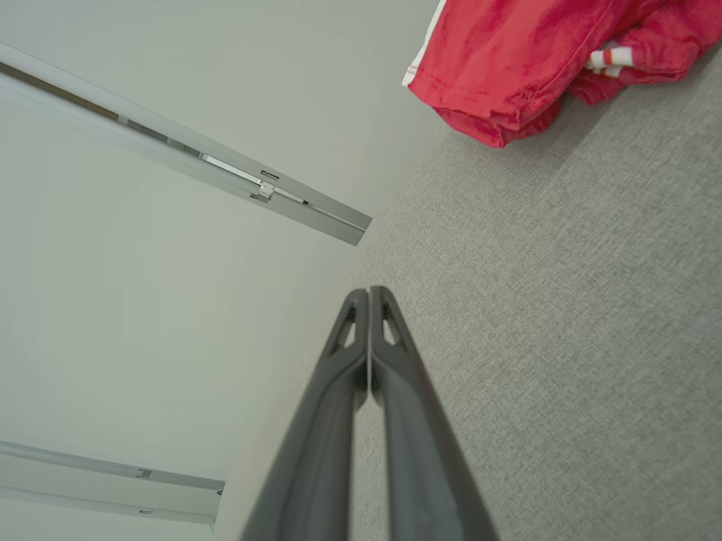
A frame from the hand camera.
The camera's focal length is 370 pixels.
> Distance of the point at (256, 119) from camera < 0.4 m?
No.
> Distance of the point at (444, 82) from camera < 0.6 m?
Yes.
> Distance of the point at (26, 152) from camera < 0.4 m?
No.
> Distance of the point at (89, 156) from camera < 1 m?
Yes.
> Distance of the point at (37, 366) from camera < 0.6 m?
No.
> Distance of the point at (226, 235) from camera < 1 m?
Yes.
